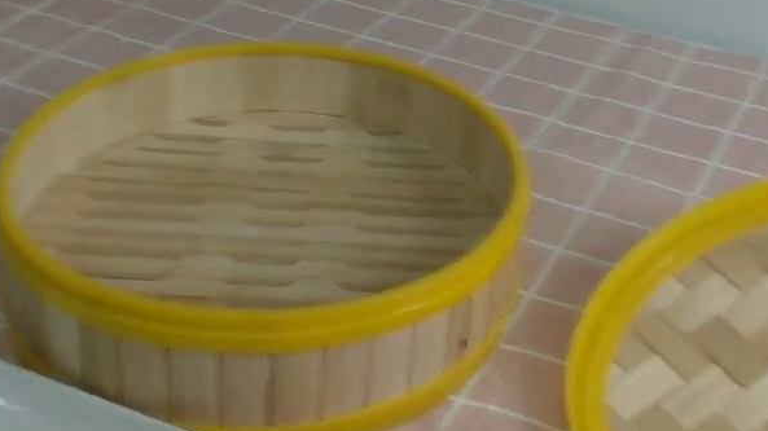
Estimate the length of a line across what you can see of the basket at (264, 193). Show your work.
Physical size ≈ 20.1 cm
Opposite edges: (1, 249), (516, 249)
Apparent size = 516 - 1 = 515 px
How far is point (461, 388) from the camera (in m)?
0.492
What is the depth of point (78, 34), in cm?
73.9
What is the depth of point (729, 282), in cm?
51.0
